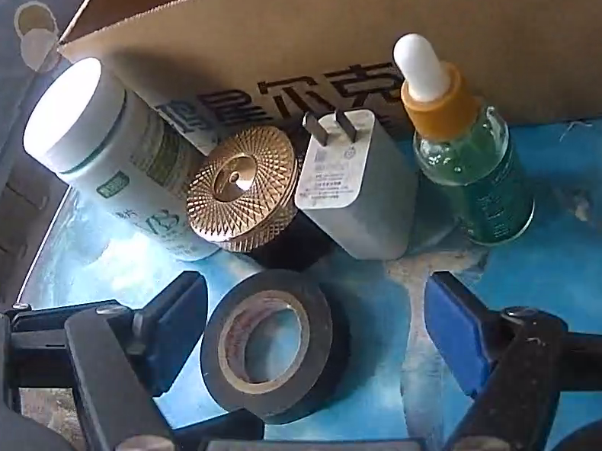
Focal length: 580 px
Is the green dropper bottle's width under 2 cm? (Y/N)

N

Distance of the green dropper bottle near column 464, row 143 relative to the black tape roll near column 307, row 384? I need it in centimeters.

The direct distance between the black tape roll near column 307, row 384 and the green dropper bottle near column 464, row 143 works out to 11.3 cm.

Please identify which of the green dropper bottle and the black tape roll is nearest the camera.

For the green dropper bottle versus the black tape roll, closer to the camera is the green dropper bottle.

